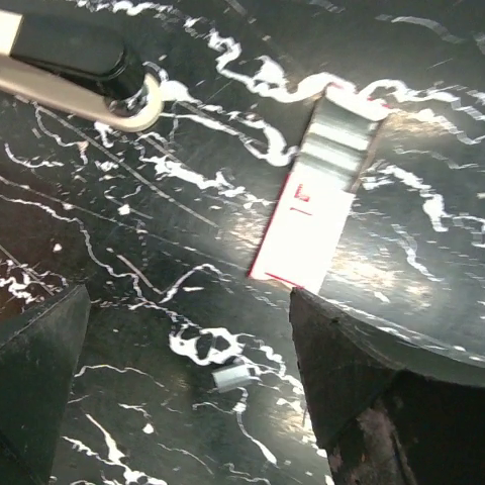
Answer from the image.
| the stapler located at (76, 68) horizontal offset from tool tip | 2 inches left. |
